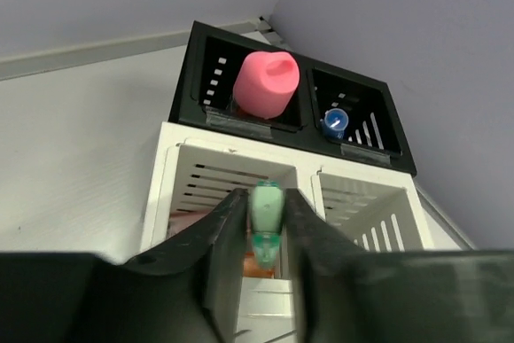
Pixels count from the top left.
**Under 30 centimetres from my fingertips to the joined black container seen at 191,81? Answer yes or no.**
Yes

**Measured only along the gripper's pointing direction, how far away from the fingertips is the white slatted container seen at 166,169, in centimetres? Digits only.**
2.6

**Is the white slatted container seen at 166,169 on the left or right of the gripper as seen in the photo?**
left

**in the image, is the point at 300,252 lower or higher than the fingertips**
Lower

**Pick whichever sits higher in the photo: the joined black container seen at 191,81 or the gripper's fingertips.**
The joined black container seen at 191,81

